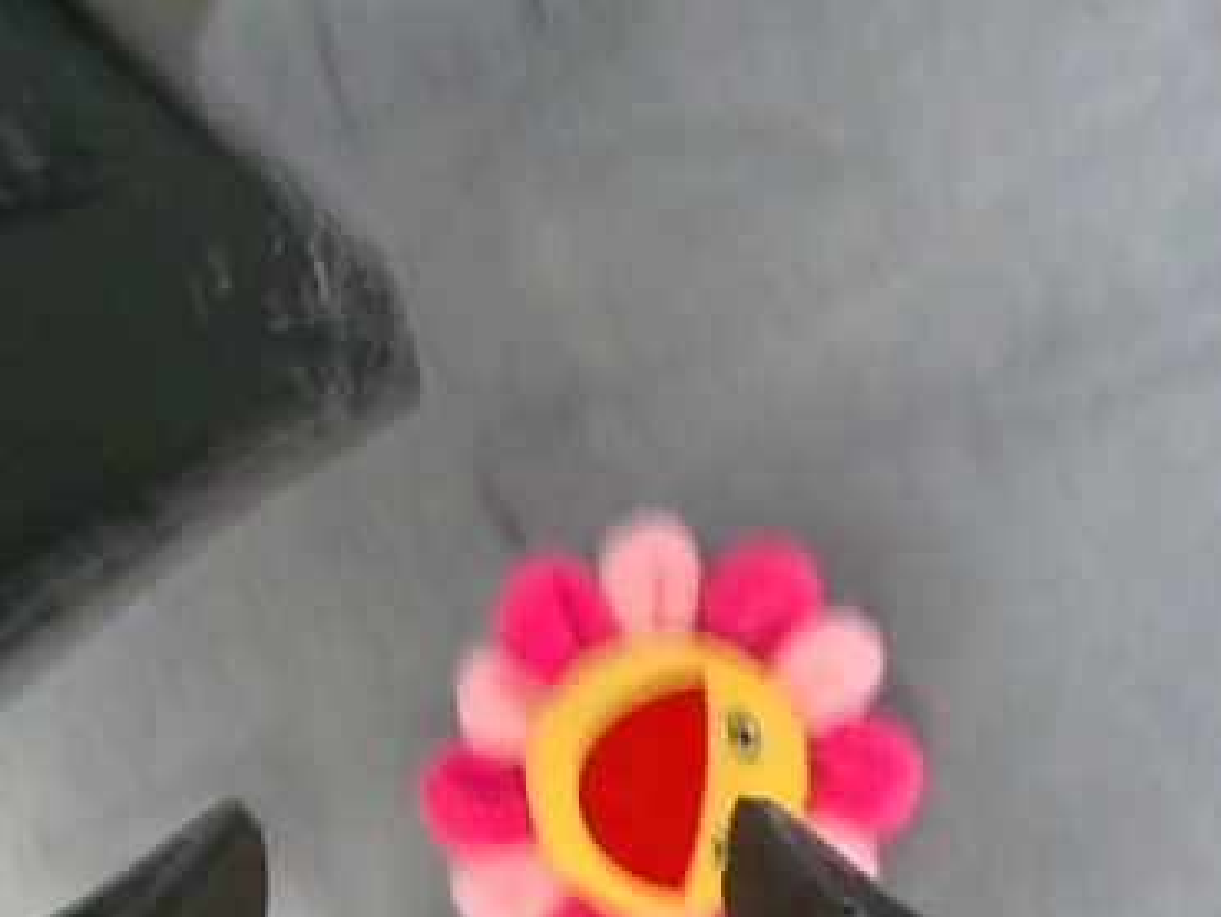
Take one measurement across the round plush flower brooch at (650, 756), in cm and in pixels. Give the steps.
Real span ≈ 6.8 cm
Opposite edges: (465, 916), (825, 605)
Apparent span = √((825 - 465)² + (916 - 605)²) = 476 px
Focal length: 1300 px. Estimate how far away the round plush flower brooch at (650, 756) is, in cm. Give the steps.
Distance = focal length × real span / apparent span = 1300 × 6.8 / 476 = 18.6 cm
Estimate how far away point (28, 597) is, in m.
0.07
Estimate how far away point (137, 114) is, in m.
0.09
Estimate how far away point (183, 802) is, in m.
0.20
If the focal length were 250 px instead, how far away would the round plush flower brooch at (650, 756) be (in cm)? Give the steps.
Distance = focal length × real span / apparent span = 250 × 6.8 / 476 = 3.6 cm
